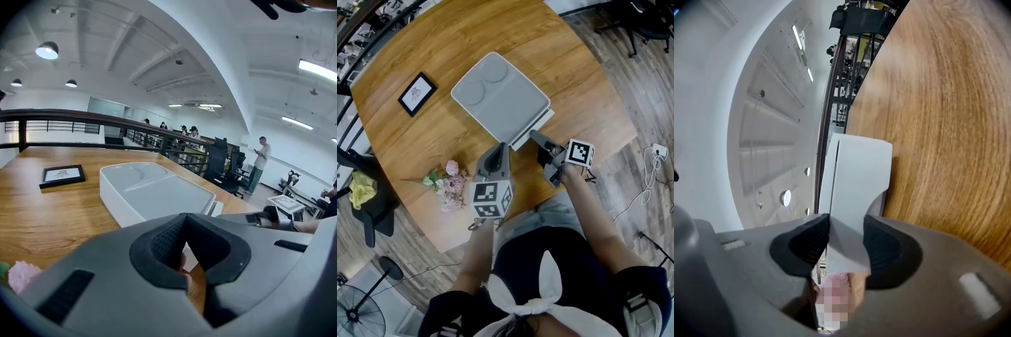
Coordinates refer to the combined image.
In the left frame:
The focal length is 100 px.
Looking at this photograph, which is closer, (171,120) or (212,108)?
(212,108)

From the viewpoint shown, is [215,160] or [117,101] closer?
[215,160]

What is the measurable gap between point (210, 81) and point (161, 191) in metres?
5.004

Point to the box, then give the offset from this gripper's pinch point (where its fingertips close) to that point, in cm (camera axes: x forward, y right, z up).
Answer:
[151,193], offset (10.4, -6.3, -0.2)

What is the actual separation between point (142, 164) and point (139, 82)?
700.7cm

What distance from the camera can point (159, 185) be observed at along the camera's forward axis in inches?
9.80

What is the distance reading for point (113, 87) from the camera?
4.413 metres

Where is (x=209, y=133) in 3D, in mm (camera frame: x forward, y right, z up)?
(5451, 2432, 2148)

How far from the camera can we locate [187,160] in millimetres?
2990

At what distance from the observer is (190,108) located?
19.709 feet

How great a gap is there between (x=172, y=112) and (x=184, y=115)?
89.7cm

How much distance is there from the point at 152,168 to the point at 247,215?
296 mm

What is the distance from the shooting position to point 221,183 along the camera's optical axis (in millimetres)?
1635

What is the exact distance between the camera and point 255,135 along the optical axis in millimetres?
3936

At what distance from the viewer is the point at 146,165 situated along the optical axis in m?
0.341

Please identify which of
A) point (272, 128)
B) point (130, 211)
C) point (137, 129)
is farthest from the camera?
point (272, 128)

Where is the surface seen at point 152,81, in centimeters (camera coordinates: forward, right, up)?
(450.6, -102.5, 479.3)

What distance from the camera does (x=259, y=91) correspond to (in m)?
2.344
